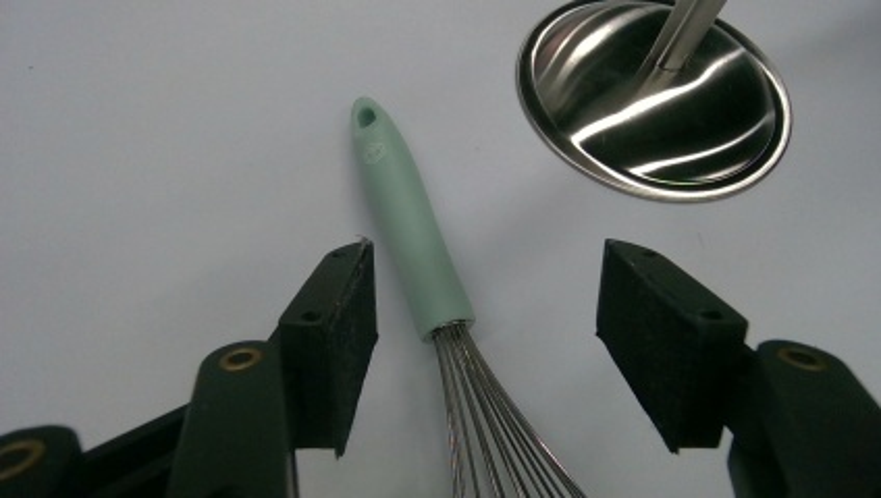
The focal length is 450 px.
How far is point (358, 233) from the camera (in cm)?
20.5
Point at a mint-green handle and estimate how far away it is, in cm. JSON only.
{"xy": [439, 301], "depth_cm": 16.3}
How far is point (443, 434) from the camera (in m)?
0.171
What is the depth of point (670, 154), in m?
0.222
